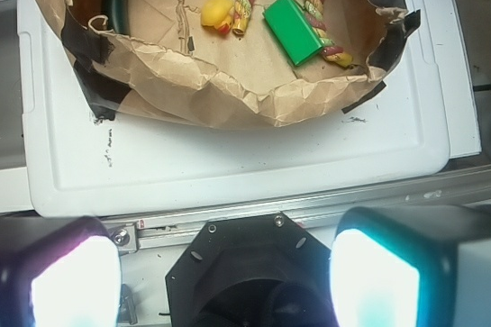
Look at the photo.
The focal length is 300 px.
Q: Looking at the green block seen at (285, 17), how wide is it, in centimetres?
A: 2.8cm
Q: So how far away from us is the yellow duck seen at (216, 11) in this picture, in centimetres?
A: 27.0cm
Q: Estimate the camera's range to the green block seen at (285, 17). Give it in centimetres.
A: 27.1cm
